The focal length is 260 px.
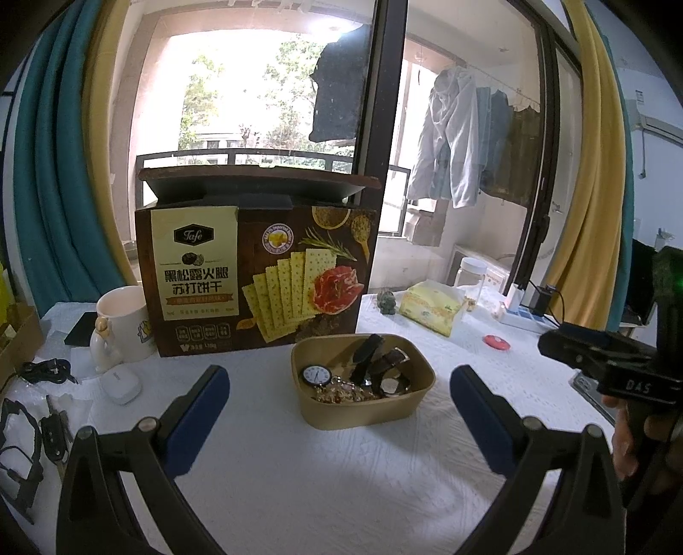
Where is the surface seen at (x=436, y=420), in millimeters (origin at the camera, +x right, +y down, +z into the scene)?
(125, 164, 289)

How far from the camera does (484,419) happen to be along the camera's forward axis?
71 mm

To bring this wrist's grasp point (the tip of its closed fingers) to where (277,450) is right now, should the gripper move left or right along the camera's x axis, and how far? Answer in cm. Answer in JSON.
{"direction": "left", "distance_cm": 6.3}

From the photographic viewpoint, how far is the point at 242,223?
0.952 feet

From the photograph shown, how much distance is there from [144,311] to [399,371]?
370mm

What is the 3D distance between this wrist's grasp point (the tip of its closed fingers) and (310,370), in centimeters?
22.4

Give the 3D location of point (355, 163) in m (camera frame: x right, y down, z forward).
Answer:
(0.045, -0.322, 0.607)

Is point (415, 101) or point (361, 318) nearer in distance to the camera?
point (361, 318)

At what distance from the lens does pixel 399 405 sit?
0.885 feet

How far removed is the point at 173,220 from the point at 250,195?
0.097 metres

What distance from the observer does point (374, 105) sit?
505mm

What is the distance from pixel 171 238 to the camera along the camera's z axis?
0.261 m

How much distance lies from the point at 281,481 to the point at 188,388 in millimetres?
170

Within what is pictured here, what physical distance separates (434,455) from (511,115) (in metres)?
1.783

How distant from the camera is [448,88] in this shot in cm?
110.3

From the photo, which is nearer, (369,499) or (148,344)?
(369,499)

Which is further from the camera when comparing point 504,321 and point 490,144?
point 490,144

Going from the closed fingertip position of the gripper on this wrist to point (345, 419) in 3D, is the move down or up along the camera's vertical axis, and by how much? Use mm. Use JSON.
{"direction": "down", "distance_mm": 102}

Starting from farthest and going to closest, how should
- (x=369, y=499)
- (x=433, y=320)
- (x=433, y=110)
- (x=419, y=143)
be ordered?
1. (x=419, y=143)
2. (x=433, y=110)
3. (x=433, y=320)
4. (x=369, y=499)

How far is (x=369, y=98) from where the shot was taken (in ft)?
1.678

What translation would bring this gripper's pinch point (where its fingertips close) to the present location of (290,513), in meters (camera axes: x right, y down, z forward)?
(-0.042, 0.165, 0.040)

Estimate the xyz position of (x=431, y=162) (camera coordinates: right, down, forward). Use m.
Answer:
(0.599, -0.822, 1.458)

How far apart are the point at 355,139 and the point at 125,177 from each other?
678 millimetres

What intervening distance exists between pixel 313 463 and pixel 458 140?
61.11 inches

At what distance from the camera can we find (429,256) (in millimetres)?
2392

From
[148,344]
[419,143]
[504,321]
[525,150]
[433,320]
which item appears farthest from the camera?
[419,143]

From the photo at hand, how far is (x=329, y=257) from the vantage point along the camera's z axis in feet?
1.194
